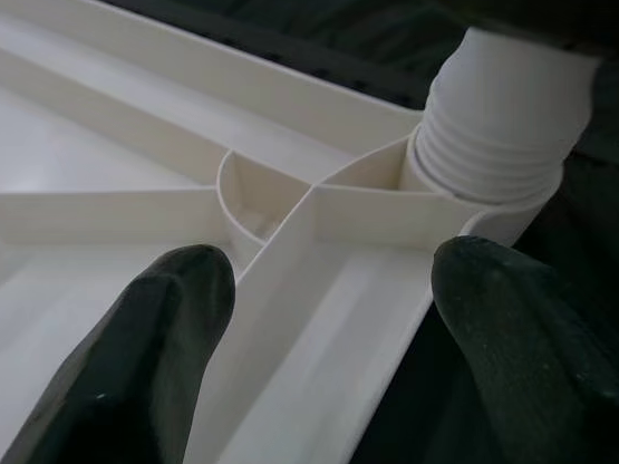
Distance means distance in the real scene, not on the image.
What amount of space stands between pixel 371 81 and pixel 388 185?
0.109 m

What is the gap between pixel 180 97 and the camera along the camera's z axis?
0.266 metres

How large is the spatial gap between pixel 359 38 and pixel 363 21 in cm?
2.1

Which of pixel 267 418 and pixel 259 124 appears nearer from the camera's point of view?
pixel 267 418

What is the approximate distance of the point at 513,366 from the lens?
0.072 m

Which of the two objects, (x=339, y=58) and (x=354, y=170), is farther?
(x=339, y=58)

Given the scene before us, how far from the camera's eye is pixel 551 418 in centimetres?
6.3

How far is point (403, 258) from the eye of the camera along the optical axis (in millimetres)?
178

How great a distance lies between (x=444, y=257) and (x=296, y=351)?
0.253 feet

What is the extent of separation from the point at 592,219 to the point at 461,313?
6.41 inches

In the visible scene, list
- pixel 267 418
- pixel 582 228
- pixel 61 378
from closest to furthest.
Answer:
1. pixel 61 378
2. pixel 267 418
3. pixel 582 228

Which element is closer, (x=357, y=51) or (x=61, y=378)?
(x=61, y=378)

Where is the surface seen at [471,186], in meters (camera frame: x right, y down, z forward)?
(0.058, -0.016, 0.164)

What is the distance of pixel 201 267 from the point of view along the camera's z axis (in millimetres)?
87

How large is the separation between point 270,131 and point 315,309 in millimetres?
121

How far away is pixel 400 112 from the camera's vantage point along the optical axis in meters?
0.228

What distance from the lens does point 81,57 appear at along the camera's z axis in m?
0.290

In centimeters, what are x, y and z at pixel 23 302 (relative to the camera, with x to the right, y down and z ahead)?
(-11.8, 2.9, 18.4)

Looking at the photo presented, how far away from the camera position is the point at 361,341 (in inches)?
6.18

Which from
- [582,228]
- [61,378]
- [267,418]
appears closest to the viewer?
[61,378]

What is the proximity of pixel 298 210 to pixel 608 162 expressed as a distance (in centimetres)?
17.0

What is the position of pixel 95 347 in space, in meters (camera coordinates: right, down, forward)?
(-0.029, 0.016, 0.061)

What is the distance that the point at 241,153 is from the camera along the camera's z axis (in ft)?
0.651
